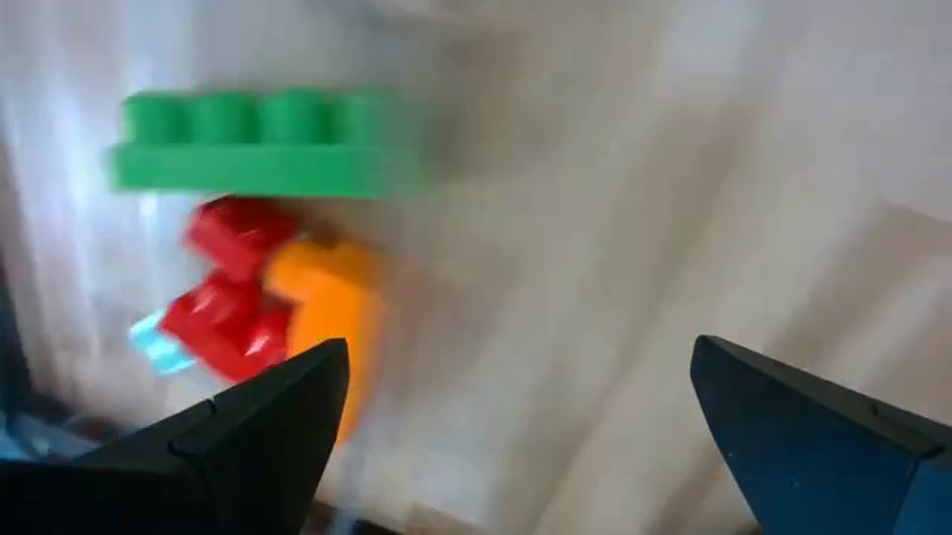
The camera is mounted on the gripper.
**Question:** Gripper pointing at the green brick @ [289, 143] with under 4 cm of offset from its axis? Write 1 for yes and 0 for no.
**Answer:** 0

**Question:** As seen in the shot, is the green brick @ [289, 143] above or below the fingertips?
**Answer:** above

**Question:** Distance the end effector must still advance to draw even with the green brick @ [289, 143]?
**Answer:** 0.089 m

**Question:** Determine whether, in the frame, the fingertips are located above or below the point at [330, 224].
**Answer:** below

